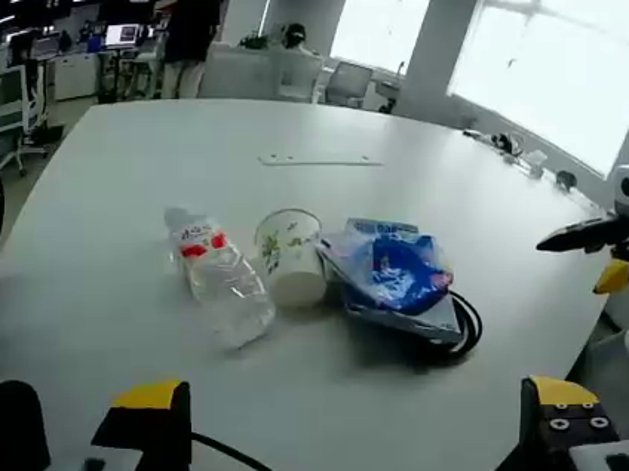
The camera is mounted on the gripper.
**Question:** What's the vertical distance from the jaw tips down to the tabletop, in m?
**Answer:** 0.116 metres

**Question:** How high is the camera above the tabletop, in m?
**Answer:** 0.225 metres

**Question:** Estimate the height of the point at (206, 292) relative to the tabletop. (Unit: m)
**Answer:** 0.026 metres

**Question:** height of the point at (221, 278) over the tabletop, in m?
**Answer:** 0.043 metres

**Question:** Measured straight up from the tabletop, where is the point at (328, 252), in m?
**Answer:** 0.059 metres

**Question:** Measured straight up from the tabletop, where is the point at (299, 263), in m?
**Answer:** 0.050 metres

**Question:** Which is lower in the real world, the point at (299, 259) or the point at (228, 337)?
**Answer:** the point at (228, 337)

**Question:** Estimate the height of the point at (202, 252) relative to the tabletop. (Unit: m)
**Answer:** 0.052 metres

